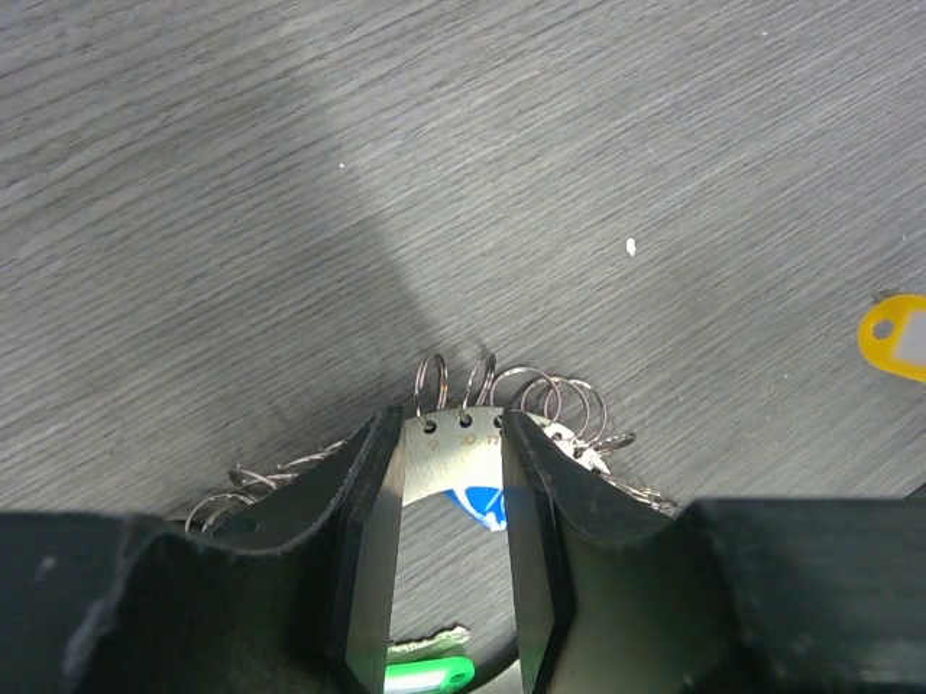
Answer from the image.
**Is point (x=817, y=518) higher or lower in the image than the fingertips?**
In the image, point (x=817, y=518) appears lower than the fingertips.

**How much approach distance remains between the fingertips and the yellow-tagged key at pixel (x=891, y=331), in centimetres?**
2.2cm ahead.

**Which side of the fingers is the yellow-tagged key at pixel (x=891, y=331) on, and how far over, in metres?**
Maybe 0.123m right.

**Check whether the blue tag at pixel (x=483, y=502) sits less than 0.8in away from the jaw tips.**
No.

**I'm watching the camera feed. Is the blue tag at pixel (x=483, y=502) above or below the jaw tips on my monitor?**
The blue tag at pixel (x=483, y=502) appears below the jaw tips in the photo.

